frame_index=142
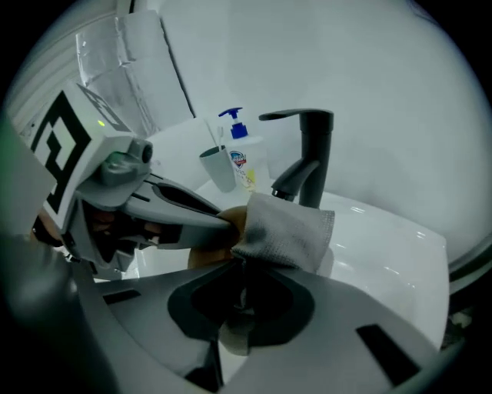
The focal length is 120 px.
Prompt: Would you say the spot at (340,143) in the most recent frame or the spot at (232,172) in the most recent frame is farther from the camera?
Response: The spot at (232,172) in the most recent frame

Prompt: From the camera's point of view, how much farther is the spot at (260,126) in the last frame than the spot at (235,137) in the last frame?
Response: 0.063 m

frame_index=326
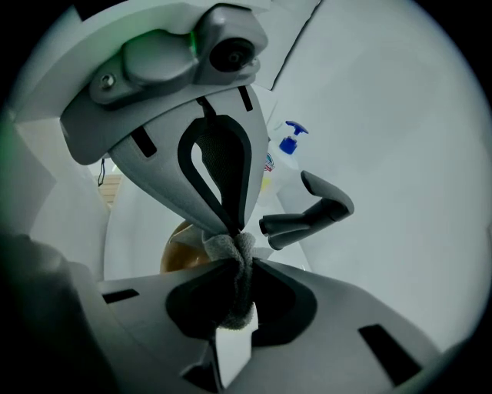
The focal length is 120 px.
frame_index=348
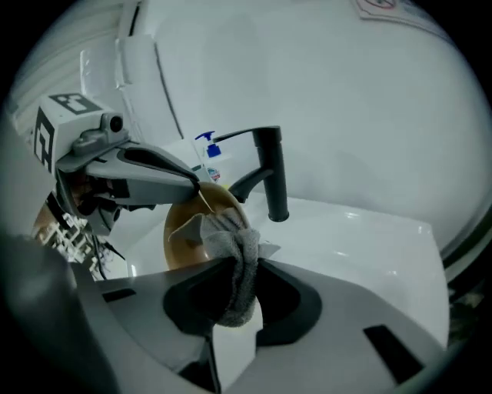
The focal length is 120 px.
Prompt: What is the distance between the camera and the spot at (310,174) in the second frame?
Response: 0.109 m

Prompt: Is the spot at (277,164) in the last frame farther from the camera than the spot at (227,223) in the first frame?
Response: Yes

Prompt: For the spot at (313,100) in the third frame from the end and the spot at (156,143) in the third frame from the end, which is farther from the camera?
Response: The spot at (156,143) in the third frame from the end

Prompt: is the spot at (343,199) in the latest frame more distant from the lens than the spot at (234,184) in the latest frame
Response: Yes

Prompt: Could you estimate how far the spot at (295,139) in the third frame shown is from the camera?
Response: 0.220 m

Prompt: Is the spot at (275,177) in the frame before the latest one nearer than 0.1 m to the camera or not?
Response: No

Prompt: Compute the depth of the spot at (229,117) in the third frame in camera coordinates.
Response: 0.290 m

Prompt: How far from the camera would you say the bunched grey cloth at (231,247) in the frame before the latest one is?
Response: 0.083 m

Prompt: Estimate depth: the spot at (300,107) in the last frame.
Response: 0.179 m

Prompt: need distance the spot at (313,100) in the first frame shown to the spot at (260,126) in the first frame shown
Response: 0.142 m

